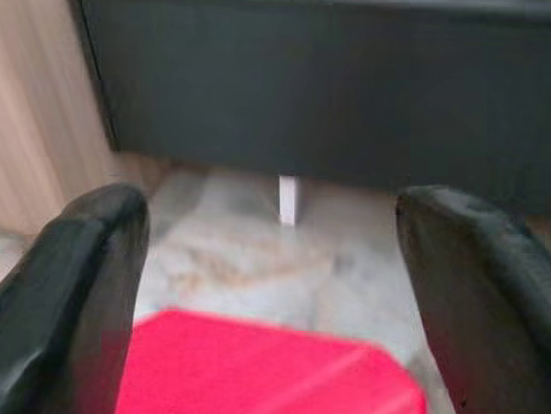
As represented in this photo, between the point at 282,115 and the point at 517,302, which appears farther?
the point at 282,115

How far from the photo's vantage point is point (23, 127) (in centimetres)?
80.2

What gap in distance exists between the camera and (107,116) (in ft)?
3.103

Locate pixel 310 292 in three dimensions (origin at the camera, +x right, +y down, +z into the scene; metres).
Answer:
(0.069, 0.174, 0.990)

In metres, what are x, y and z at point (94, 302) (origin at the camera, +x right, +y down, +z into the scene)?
(-0.024, 0.013, 0.064)

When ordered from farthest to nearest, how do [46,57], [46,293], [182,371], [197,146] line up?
[197,146]
[46,57]
[182,371]
[46,293]

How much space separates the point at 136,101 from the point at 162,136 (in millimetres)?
82

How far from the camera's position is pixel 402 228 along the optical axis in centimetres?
10.2

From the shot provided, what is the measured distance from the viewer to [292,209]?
110.0cm

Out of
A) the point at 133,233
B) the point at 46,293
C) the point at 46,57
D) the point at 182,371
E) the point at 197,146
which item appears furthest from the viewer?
the point at 197,146

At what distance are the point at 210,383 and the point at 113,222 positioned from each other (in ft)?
1.080

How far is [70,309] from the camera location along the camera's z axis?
59mm

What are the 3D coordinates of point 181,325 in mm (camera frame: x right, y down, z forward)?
(-82, 102, 416)

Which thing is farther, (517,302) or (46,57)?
(46,57)

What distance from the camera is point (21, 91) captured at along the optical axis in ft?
2.468

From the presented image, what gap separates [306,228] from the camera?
3.706ft

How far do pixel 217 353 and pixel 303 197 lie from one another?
2.758ft

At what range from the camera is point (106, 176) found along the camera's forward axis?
100.4 cm

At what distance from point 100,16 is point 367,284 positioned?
709 mm

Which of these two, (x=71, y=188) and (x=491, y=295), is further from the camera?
(x=71, y=188)

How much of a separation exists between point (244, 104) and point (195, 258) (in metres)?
0.376

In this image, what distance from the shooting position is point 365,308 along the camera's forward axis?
3.145 ft

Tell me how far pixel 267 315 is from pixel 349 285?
0.183 m
